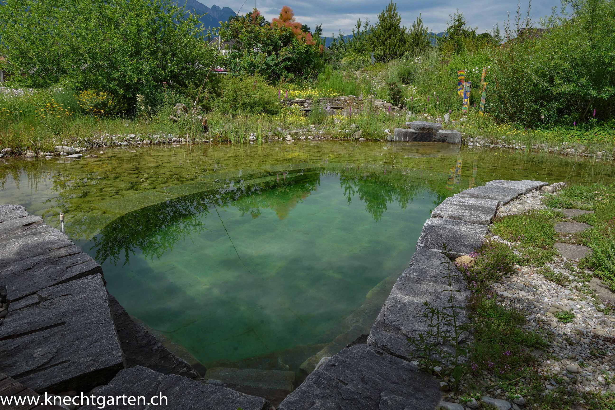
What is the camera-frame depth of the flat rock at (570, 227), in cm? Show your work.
Edge pixels: (554, 226), (590, 226)
Actual span across the view ≈ 31.8 cm
Apparent span = 590 - 554 = 36 px
Focal length ≈ 360 px
Distance from the camera = focal length × actual span / apparent span = 360 × 31.8 / 36 = 318.0 cm
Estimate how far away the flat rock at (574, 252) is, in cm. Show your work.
Edge pixels: (554, 245), (589, 251)
Actual span across the view ≈ 26.7 cm
Apparent span = √((589 - 554)² + (251 - 245)²) = 36 px
Distance from the camera = focal length × actual span / apparent span = 360 × 26.7 / 36 = 267.0 cm
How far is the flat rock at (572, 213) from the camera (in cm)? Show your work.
Edge pixels: (561, 212), (593, 212)
Actual span across the view ≈ 31.6 cm
Apparent span = 593 - 561 = 32 px
Distance from the camera = focal length × actual span / apparent span = 360 × 31.6 / 32 = 355.5 cm
